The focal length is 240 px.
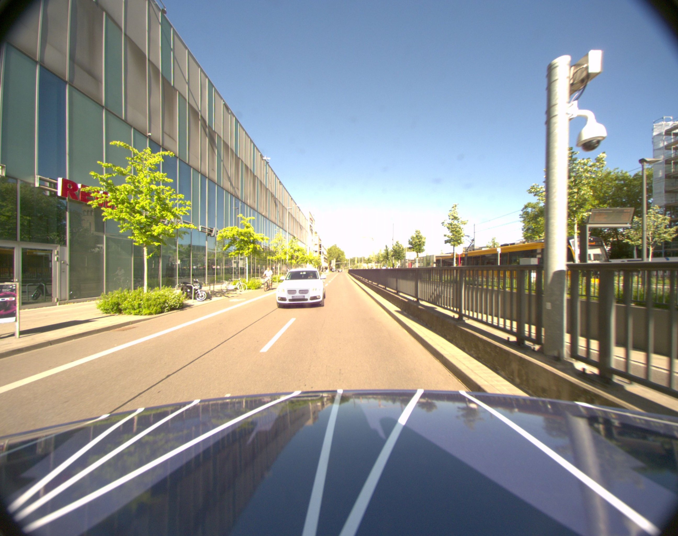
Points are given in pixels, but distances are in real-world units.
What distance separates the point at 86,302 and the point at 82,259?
1.91 m

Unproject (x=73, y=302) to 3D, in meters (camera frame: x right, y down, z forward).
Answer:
(-11.25, 1.34, 10.05)

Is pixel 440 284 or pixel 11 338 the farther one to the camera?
pixel 11 338

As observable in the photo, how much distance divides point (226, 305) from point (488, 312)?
37.2ft

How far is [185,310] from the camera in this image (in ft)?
33.5

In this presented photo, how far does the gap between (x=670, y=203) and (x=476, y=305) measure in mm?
51365

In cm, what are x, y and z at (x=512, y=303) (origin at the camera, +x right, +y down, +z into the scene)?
(220, 42, 304)

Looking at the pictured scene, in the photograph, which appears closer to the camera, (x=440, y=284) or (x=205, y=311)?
(x=440, y=284)

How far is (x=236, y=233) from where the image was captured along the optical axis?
1758 cm

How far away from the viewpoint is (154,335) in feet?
21.6

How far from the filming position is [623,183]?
4005 centimetres

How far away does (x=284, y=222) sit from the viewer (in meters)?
45.6

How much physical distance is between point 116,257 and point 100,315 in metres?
5.09

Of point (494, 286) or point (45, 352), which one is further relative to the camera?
point (45, 352)

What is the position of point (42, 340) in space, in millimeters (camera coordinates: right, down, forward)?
(-7172, 1690, 5740)

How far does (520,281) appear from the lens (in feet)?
8.99

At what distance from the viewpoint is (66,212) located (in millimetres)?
9757

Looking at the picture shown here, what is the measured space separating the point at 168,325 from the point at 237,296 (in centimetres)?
745

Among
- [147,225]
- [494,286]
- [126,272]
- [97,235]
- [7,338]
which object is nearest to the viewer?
[494,286]

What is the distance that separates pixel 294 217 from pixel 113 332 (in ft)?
166

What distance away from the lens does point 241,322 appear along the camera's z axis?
25.9 ft

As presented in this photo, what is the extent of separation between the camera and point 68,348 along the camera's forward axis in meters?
5.61

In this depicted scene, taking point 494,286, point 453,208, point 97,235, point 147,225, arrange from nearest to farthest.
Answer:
point 494,286 < point 147,225 < point 97,235 < point 453,208
